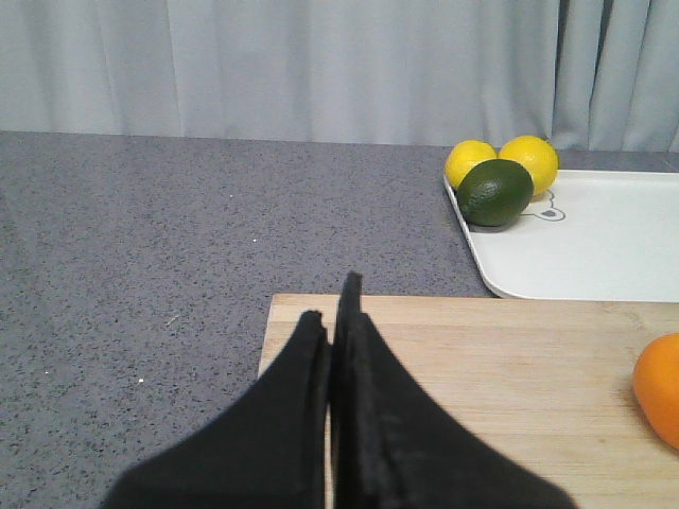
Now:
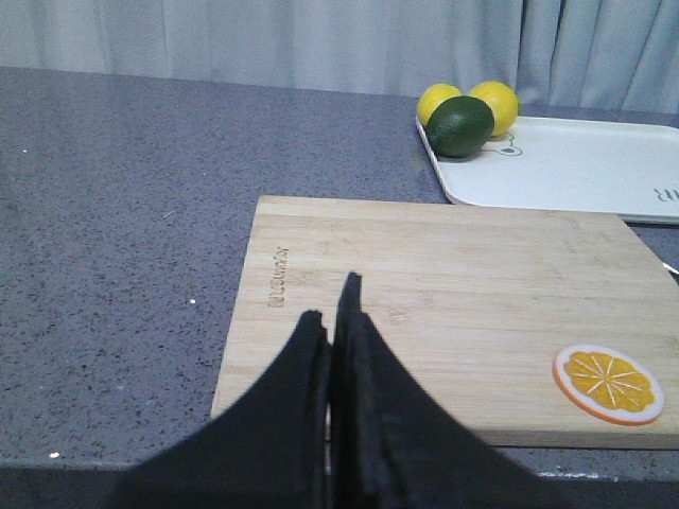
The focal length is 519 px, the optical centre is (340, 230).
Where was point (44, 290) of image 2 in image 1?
[28, 437]
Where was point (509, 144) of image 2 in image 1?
[550, 205]
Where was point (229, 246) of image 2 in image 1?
[239, 363]
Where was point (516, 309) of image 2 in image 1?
[579, 459]
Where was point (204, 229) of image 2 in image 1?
[211, 339]
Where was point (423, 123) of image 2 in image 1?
[453, 186]
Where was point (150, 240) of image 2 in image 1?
[150, 357]
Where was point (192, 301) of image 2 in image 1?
hidden
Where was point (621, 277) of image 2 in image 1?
out of view
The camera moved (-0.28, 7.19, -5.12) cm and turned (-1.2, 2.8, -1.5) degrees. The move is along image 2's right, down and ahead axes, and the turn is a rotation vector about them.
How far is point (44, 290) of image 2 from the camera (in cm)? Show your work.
Match in image 1: (28, 437)
Lens distortion: small
Corrected for the turn = (28, 437) rotated by (1.2, -2.8, 1.5) degrees = (-10, 422)
Shift in y = 422 - 290 = 132 px
Pixels from centre = 422 - 230 = 192 px
Depth = (focal length * move down - pixels from centre * move ahead) / shift = (519 * 7.19 - 192 * (-5.12)) / 132 = (3731.61 - (-983.04)) / 132 = 4714.65 / 132 = 35.7 cm
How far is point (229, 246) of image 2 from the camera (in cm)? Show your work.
Match in image 1: (239, 363)
Lens distortion: small
Corrected for the turn = (239, 363) rotated by (1.2, -2.8, 1.5) degrees = (210, 350)
Shift in y = 350 - 246 = 104 px
Pixels from centre = 350 - 230 = 120 px
Depth = (focal length * move down - pixels from centre * move ahead) / shift = (519 * 7.19 - 120 * (-5.12)) / 104 = (3731.61 - (-614.4)) / 104 = 4346.01 / 104 = 41.8 cm
